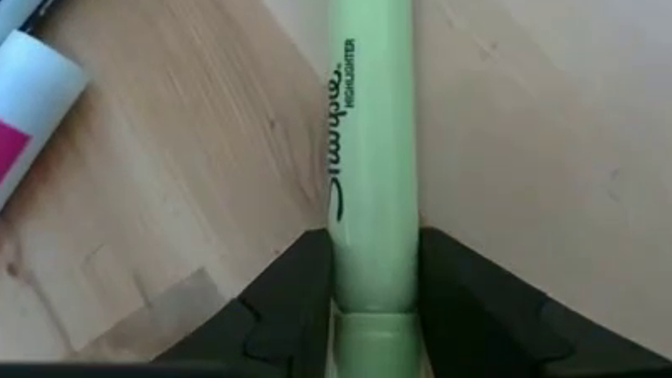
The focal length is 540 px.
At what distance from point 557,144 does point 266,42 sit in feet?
0.205

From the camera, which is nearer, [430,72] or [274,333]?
[274,333]

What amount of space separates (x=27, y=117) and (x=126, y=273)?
0.036 m

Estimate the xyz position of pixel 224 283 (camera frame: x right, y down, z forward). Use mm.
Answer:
(-21, 18, 105)

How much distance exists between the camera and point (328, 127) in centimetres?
10.4

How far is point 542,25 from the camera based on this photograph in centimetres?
11.1

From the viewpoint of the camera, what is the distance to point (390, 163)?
3.84 inches

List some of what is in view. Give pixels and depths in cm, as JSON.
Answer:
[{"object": "pale green highlighter", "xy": [368, 107], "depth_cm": 9.9}]

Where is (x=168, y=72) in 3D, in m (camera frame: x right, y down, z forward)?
(-0.035, -0.025, 0.113)

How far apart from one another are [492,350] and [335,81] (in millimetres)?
56

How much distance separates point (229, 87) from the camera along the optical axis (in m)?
0.111

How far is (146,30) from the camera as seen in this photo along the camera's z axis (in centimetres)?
11.4

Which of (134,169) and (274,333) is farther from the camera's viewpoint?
(134,169)

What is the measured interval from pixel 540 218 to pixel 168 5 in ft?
0.292

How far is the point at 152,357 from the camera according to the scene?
0.103 m

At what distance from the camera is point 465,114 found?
10.8cm

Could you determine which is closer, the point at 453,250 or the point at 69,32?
the point at 453,250

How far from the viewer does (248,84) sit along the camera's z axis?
11.1 cm
